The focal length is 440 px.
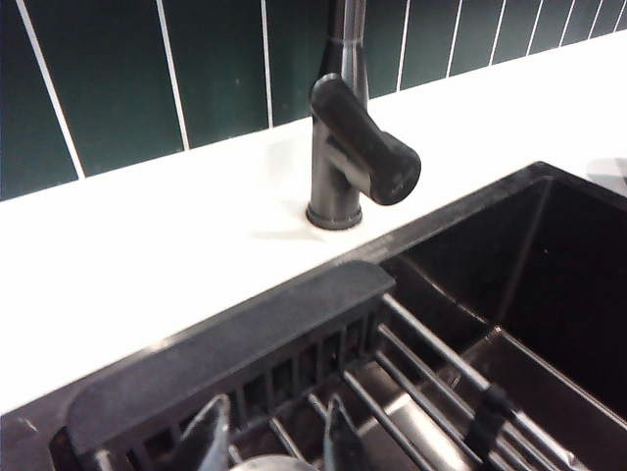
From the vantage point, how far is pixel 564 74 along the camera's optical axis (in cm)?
62.1

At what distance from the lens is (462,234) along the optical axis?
0.39m

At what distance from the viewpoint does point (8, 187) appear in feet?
0.95

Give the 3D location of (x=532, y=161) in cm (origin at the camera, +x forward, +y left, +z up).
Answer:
(46.8, -22.0, 7.9)

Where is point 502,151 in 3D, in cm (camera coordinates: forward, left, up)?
(48.5, -19.6, 9.2)

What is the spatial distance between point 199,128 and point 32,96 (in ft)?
0.36

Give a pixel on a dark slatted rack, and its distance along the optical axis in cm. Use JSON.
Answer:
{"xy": [234, 343], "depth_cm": 26.5}

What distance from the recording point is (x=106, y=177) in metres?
0.32

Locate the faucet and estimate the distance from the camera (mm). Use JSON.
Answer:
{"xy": [343, 166], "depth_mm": 312}

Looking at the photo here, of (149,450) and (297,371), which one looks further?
(297,371)

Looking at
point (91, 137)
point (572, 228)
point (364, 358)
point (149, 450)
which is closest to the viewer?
point (149, 450)

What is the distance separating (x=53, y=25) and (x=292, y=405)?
28.2 centimetres

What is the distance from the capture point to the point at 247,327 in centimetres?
27.5

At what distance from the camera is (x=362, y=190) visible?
0.30m

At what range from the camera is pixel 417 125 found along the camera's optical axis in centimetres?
49.1

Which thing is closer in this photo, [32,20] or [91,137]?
[32,20]

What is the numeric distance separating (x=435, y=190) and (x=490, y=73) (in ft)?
0.70

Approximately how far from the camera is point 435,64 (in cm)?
47.8

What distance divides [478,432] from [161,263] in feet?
0.79

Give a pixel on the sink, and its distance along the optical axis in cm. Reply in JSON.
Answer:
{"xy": [549, 275], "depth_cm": 46.9}
